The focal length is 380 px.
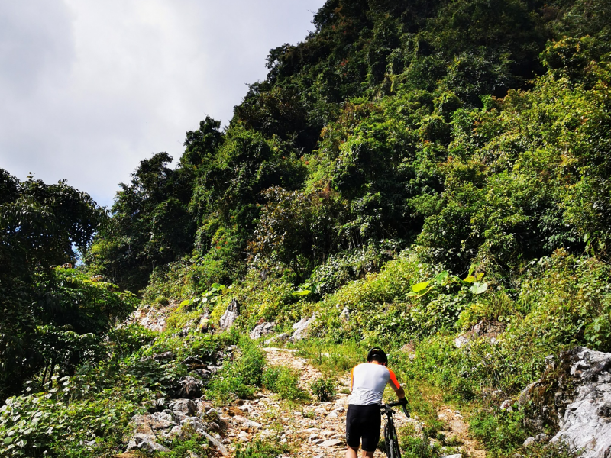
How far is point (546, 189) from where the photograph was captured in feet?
32.2

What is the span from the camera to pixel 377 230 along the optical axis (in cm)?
1538

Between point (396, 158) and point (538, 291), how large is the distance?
12.0m

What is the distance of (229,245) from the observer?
2248cm

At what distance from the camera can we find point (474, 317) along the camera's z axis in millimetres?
8356

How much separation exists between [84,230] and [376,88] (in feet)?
84.4

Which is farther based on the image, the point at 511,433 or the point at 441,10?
the point at 441,10

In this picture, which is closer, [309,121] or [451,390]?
[451,390]

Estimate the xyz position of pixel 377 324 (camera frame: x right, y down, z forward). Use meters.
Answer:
(2.05, 2.69, 10.62)

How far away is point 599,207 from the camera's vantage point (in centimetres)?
751

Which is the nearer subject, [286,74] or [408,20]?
[408,20]

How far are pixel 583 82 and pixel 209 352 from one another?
16723 millimetres

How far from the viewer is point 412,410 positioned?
20.4 feet

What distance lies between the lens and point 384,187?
640 inches

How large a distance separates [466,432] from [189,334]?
21.1 ft

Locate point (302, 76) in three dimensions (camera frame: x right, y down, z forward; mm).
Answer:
(-305, -14801, 36752)

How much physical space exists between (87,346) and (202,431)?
339 centimetres

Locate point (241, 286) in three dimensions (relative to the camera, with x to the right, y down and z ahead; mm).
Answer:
(-3267, 2969, 19596)

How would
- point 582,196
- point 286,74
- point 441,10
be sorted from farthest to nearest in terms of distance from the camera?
1. point 286,74
2. point 441,10
3. point 582,196

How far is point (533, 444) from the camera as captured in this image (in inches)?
180

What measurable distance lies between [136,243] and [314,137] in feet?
53.7

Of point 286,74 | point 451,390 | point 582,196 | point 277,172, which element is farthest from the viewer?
point 286,74

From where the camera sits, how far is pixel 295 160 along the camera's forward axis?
83.9 feet
